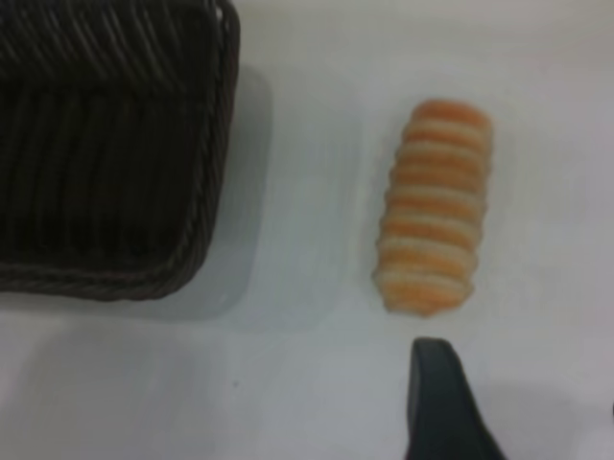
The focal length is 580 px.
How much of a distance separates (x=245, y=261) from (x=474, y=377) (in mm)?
168

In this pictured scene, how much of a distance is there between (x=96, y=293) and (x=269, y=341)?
11.9 cm

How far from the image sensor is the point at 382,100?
0.43 m

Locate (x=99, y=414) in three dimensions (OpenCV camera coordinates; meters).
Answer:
(-0.133, 0.119, 0.388)

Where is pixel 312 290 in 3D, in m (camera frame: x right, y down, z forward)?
(0.007, 0.038, 0.394)

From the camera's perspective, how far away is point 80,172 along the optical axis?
1.411 ft

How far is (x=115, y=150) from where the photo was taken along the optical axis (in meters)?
0.43

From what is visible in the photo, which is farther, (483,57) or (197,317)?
(483,57)

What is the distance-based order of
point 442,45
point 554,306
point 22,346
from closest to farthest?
point 554,306, point 22,346, point 442,45

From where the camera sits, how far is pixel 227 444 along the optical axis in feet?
1.22

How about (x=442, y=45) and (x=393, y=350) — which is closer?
(x=393, y=350)

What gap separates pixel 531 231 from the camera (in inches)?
15.28

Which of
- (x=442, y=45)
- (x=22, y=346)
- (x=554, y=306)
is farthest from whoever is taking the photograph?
(x=442, y=45)

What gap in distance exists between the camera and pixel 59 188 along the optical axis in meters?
0.43

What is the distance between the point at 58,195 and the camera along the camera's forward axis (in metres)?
0.43

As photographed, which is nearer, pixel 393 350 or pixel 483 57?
pixel 393 350

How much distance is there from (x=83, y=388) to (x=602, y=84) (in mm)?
414

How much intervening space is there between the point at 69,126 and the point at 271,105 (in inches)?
6.02

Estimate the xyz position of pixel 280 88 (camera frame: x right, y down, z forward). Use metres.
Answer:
(-0.016, -0.112, 0.445)

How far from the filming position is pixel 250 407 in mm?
376

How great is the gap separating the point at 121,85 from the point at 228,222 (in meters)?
0.13

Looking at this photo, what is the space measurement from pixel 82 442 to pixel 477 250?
28.3cm

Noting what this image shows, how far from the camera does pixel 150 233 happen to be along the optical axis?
40.9cm
